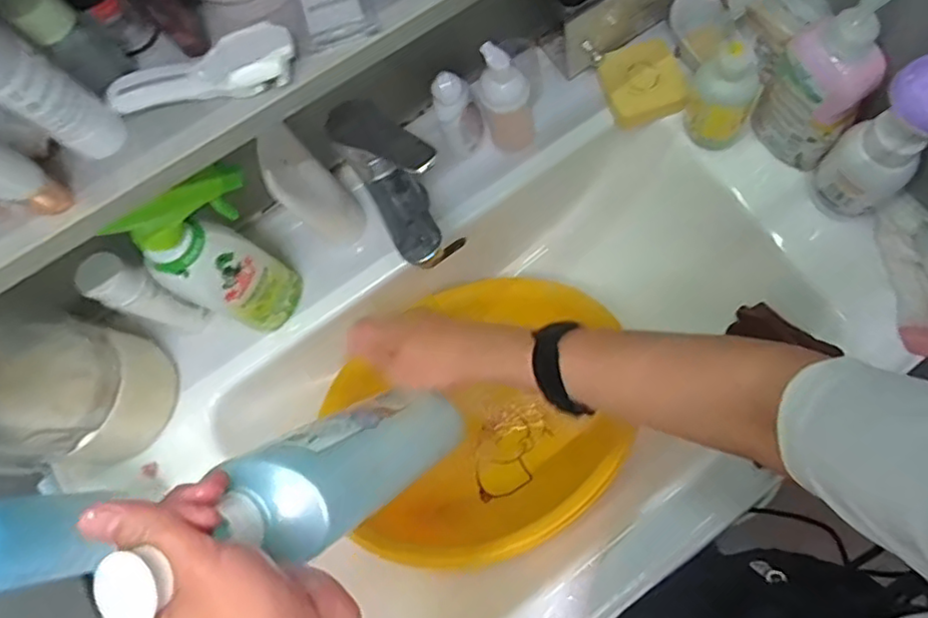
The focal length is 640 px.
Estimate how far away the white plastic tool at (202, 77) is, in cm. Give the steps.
Edges: (109, 106), (295, 41)
Physical size across the line of sight ≈ 10.7 cm
Size in the image = √((295 − 109)² + (106 − 41)²) = 197 px
Depth = focal length × physical size ÷ size in the image = 640 × 10.7 ÷ 197 = 34.8 cm
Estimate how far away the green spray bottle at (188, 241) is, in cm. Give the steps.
Edges: (181, 182), (270, 331)
Physical size across the line of sight ≈ 14.5 cm
Size in the image = √((270 − 181)² + (331 − 182)²) = 174 px
Depth = focal length × physical size ÷ size in the image = 640 × 14.5 ÷ 174 = 53.3 cm
